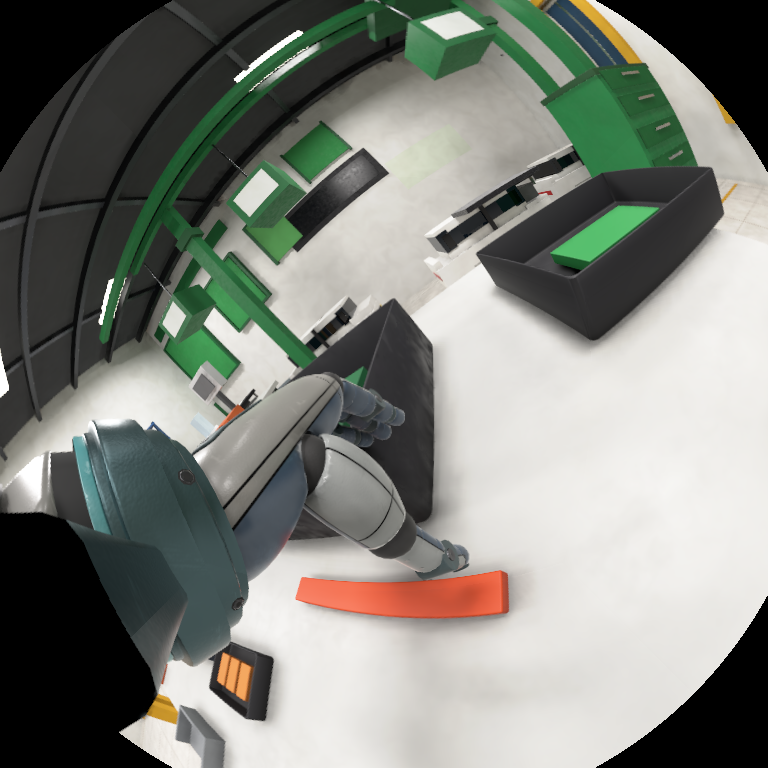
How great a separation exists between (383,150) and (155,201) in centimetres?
364.4

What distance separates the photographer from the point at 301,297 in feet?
15.540

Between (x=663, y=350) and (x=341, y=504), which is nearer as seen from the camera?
(x=341, y=504)

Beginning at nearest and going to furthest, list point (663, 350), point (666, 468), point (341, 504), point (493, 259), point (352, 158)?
point (341, 504)
point (666, 468)
point (663, 350)
point (493, 259)
point (352, 158)

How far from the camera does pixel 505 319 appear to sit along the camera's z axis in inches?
16.33

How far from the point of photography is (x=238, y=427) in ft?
0.229

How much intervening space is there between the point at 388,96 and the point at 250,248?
3.940 m

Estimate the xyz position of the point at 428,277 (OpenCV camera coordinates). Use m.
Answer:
(0.816, -1.953, 4.531)

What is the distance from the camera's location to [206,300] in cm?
301.0

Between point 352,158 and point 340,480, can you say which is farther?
point 352,158

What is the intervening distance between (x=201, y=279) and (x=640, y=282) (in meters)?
6.351

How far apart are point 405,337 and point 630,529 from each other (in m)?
0.390

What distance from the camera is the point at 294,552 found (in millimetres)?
347

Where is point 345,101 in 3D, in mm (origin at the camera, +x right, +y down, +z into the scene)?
(-686, -5034, 2720)

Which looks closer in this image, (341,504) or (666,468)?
(341,504)

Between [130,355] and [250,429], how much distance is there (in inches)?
293.50

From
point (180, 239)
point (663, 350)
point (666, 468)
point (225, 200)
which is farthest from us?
point (225, 200)

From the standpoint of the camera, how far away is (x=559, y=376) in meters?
0.255

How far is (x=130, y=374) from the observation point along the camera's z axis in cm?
412.0

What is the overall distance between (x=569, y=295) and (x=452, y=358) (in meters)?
0.241

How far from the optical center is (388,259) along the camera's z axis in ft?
14.359

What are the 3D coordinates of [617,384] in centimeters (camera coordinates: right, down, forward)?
(23.0, 0.0, 18.9)

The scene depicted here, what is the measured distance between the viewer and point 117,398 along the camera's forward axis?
3.602 metres
